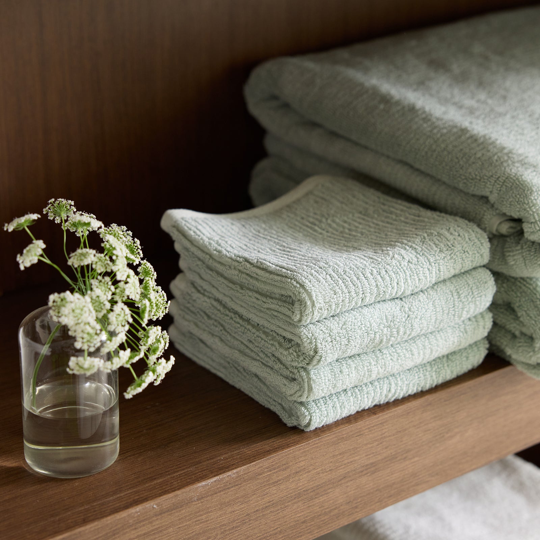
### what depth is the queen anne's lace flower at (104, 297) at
roughly 61.9 centimeters

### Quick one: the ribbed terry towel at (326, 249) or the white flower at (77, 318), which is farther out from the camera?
the ribbed terry towel

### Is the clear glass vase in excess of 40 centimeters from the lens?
yep

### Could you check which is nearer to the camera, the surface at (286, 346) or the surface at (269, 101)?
the surface at (286, 346)

